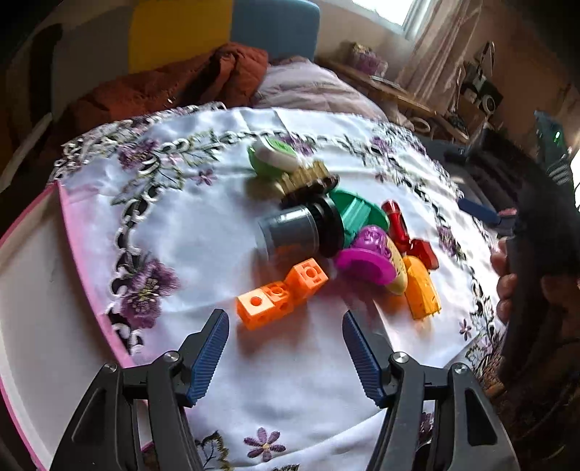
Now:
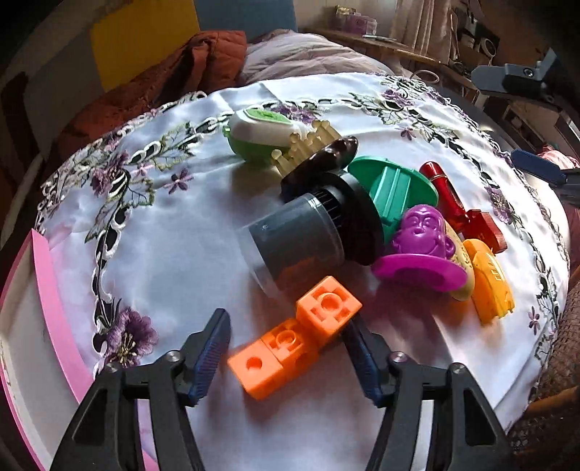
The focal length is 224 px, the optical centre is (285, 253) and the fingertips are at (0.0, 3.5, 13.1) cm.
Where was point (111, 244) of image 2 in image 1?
[142, 211]
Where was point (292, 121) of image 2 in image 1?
[296, 152]
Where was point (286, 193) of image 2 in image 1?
[285, 203]
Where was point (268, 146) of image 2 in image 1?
[279, 169]
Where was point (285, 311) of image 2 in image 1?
[274, 277]
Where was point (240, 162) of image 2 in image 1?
[252, 174]
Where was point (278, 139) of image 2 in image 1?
[286, 165]
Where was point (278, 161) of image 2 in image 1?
[285, 181]
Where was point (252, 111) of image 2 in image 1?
[271, 139]
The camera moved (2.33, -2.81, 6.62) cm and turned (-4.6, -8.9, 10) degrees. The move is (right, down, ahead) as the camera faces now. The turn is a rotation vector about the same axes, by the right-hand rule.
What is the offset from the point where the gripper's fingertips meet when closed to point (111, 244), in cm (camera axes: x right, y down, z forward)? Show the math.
Match in image 1: (142, 211)
Lens distortion: too large to triangulate
Estimated depth ≈ 14.7 cm
Right of the camera ≈ -14.7 cm
Down from the camera ≈ -0.8 cm
From the fingertips = (right, down, depth) − fingertips = (-14.7, -0.8, 14.7) − (0.0, 3.5, 13.1) = (-14.7, -4.3, 1.6) cm
Is that point where the fingertips would close? no
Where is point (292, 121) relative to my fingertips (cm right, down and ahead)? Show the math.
Match in image 1: (296, 152)
Lens distortion: significant, but it mostly cancels in the depth
Corrected for the turn = (296, 152) rotated by (4.6, 8.9, -10) degrees = (312, 124)
Parallax in x = 312 − 292 = 20 px
Pixels from centre = 312 − 285 = 27 px
Depth = (focal length × move right − pixels from centre × move ahead) / parallax = (224 × 2.33 − 27 × 6.62) / 20 = (521.92 − 178.74) / 20 = 343.18 / 20 = 17.2 cm
Right of the camera ≈ 0.6 cm
Down from the camera ≈ -11.6 cm
From the fingertips = (right, down, depth) − fingertips = (0.6, -11.6, 17.2) − (0.0, 3.5, 13.1) = (0.6, -15.1, 4.1) cm
Is that point where the fingertips would close? no
